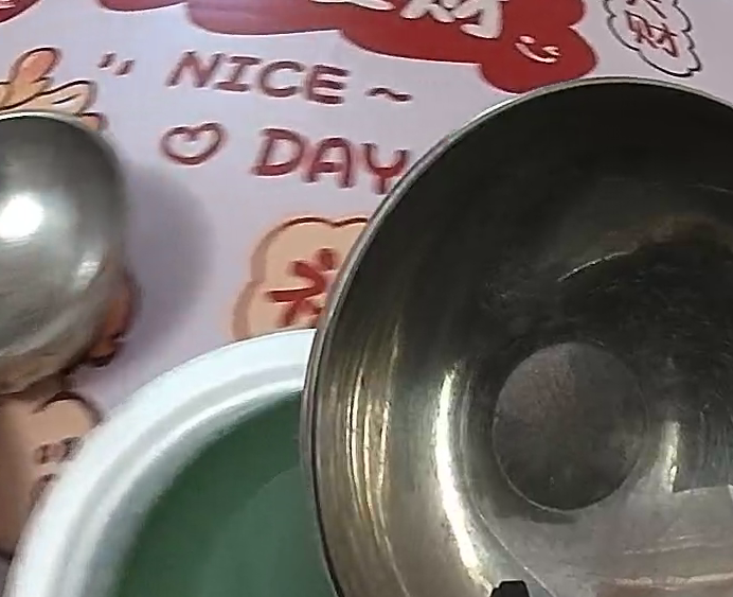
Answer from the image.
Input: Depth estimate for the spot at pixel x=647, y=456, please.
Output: The spot at pixel x=647, y=456 has a depth from the camera of 142 mm.
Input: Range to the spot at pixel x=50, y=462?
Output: The depth at the spot at pixel x=50, y=462 is 211 mm.
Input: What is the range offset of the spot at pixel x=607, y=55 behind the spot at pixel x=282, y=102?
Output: Behind the spot at pixel x=282, y=102, at a greater camera distance, sits the spot at pixel x=607, y=55, by 80 mm.
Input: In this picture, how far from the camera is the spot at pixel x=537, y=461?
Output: The image puts the spot at pixel x=537, y=461 at a depth of 142 mm.
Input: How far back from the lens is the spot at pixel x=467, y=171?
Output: The spot at pixel x=467, y=171 is at a depth of 111 mm.
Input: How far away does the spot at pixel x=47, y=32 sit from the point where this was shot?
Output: The z-distance from the camera to the spot at pixel x=47, y=32 is 343 mm.
